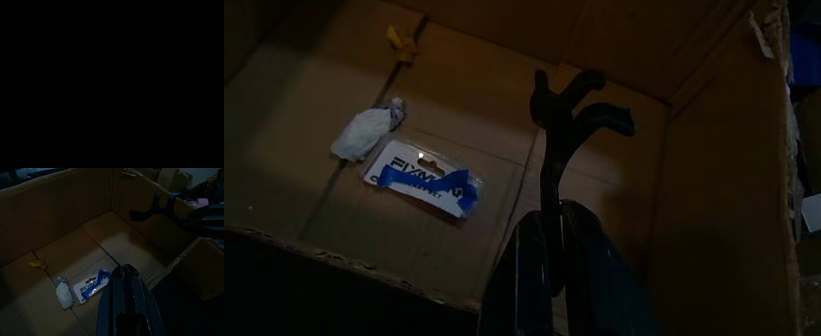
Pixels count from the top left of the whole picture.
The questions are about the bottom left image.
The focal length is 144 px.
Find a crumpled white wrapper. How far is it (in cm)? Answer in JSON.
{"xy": [63, 292], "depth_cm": 32.6}
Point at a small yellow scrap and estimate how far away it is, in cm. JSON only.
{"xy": [38, 263], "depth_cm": 35.1}
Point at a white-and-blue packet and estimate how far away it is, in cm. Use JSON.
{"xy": [91, 285], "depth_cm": 34.8}
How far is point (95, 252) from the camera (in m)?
0.401
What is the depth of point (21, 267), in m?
0.353
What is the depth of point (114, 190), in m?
0.429
